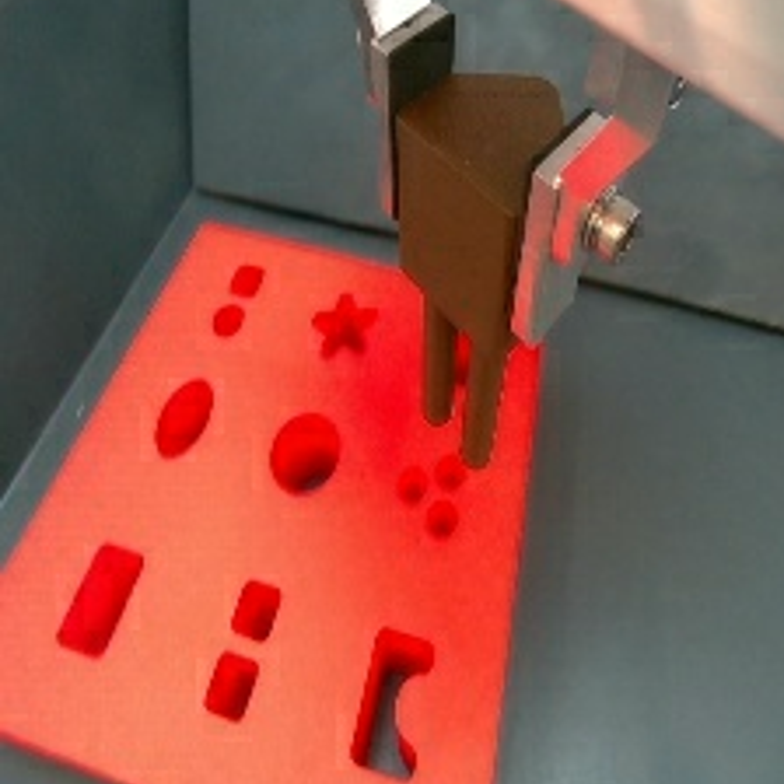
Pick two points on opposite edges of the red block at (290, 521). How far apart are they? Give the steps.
Real size ~ 23.1 cm
Endpoints: (45, 493), (515, 547)
Size in pixels = sqrt((515 - 45)**2 + (547 - 493)**2) = 473 px
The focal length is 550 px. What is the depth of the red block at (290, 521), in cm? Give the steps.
Depth = focal length * real size / size in pixels = 550 * 23.1 / 473 = 26.9 cm
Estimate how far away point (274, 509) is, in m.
0.27
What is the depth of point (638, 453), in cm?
34.4
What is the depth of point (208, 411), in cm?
31.6
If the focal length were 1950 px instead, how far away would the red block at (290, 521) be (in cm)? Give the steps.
Depth = focal length * real size / size in pixels = 1950 * 23.1 / 473 = 95.2 cm
